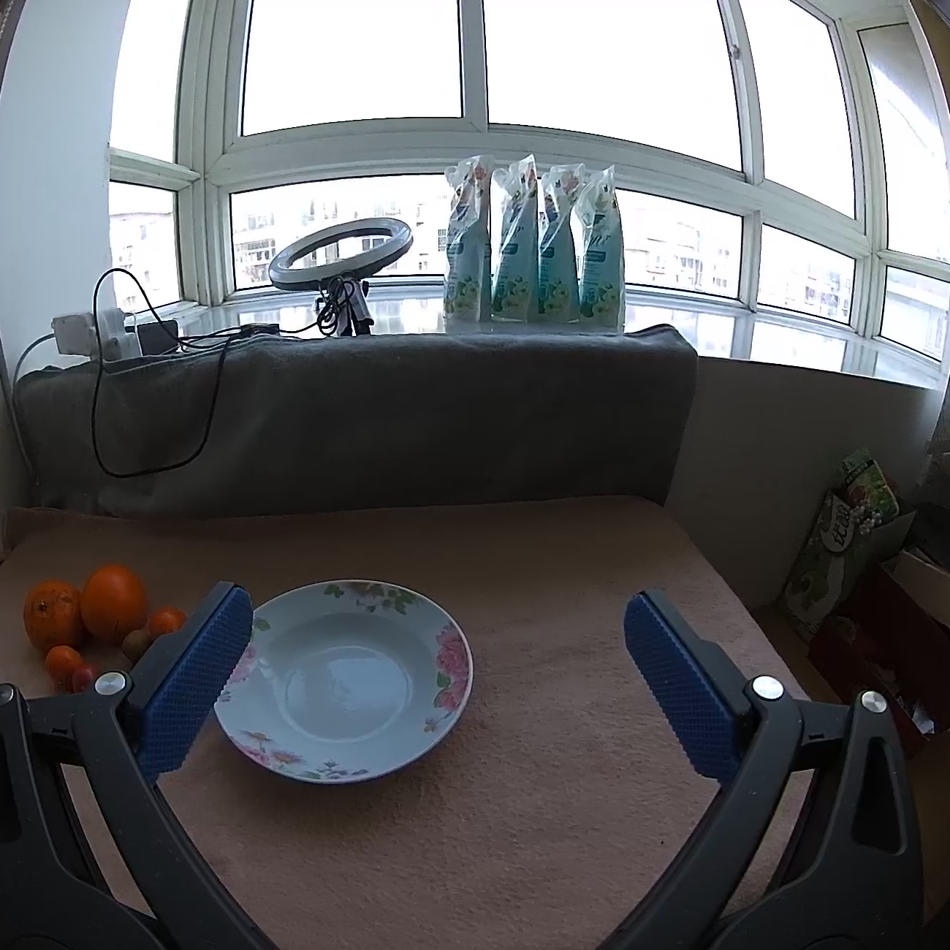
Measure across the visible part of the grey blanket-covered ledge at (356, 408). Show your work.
True span ≈ 17.3 cm
Endpoints: (354, 339), (359, 508)
Span in the image = √((359 - 354)² + (508 - 339)²) = 169 px
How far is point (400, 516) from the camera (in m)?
0.468
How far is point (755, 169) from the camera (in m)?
0.903
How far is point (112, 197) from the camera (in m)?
0.637
